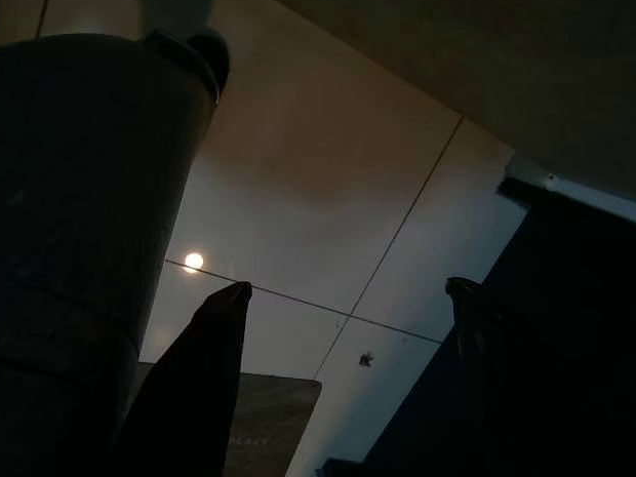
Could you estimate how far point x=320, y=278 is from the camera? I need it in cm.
77.1 centimeters
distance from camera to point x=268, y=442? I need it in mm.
922 millimeters
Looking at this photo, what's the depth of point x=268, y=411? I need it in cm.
88.4 centimeters
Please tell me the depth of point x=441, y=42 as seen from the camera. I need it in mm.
336 millimeters
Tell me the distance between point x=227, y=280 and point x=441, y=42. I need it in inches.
20.3 inches
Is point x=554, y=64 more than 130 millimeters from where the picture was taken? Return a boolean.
true
